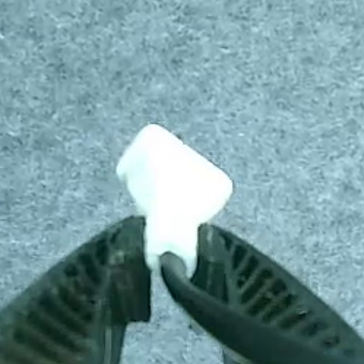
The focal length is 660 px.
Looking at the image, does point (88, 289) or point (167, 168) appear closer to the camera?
point (88, 289)

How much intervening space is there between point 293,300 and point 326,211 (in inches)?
6.14

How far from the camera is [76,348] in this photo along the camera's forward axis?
0.098m

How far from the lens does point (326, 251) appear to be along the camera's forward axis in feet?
0.857

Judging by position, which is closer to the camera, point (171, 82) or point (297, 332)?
point (297, 332)

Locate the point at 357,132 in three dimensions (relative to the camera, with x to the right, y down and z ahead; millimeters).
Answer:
(69, -19, 254)

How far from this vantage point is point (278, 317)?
0.104 metres

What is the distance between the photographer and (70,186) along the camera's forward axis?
0.246 metres

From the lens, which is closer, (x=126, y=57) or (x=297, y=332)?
(x=297, y=332)

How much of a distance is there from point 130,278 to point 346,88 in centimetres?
16.0

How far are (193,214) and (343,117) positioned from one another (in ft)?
0.457

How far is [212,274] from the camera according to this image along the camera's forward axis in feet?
0.386

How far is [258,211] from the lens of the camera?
25.5 centimetres

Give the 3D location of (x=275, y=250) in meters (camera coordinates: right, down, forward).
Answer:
(0.037, 0.027, 0.259)

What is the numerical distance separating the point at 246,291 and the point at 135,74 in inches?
5.73

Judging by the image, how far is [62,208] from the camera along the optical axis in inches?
9.73

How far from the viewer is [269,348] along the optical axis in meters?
0.092
